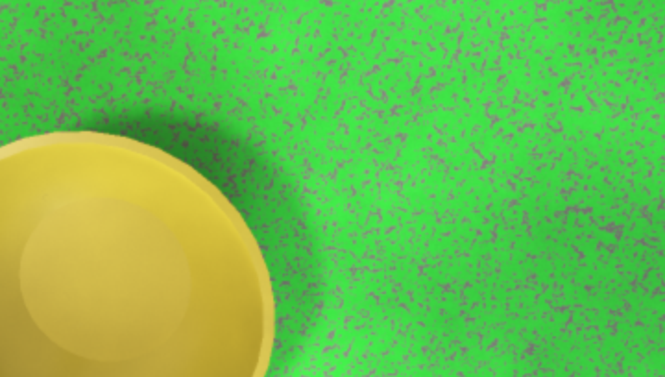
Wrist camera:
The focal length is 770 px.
Let me know the depth of the bowl at (89,307).
Options: 101 millimetres | 154 millimetres | 235 millimetres
235 millimetres

Is the point at (21,196) set back farther from the camera than the point at (664,244)?
Options: Yes | No
No

depth of the point at (287,6)
Options: 786 millimetres | 1468 millimetres | 420 millimetres | 225 millimetres
225 millimetres

Give the depth of the point at (534,215) relative to the camera.
Options: 495 millimetres | 247 millimetres
247 millimetres

What's the camera depth reading for the point at (614,244)?
Options: 389 millimetres | 927 millimetres | 252 millimetres | 600 millimetres
252 millimetres

What is the distance between the point at (109,113) and the bowl at (89,307), measured point to point?
Options: 19 millimetres | 62 millimetres | 34 millimetres | 114 millimetres
62 millimetres

Give the 3D distance separating the point at (614,244) and the point at (21,196).
Options: 178 millimetres | 295 millimetres
178 millimetres

